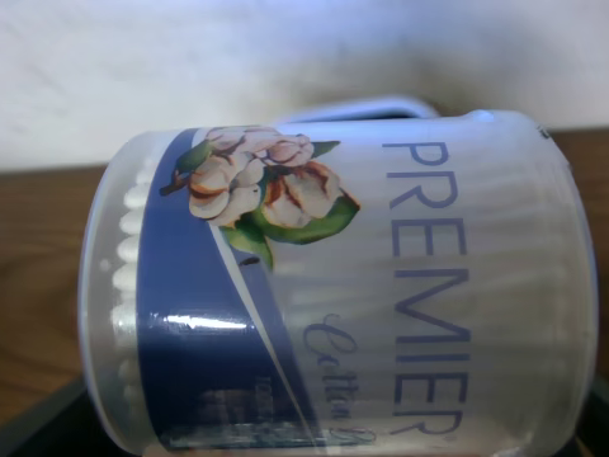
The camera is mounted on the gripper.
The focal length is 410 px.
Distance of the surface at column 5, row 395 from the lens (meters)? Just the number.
0.260

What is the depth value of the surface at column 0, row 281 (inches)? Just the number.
11.5

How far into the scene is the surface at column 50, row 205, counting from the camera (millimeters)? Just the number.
306

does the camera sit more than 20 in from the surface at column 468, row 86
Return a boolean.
false

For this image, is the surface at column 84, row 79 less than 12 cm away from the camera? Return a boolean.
false

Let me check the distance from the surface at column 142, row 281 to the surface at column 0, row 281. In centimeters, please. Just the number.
29.3

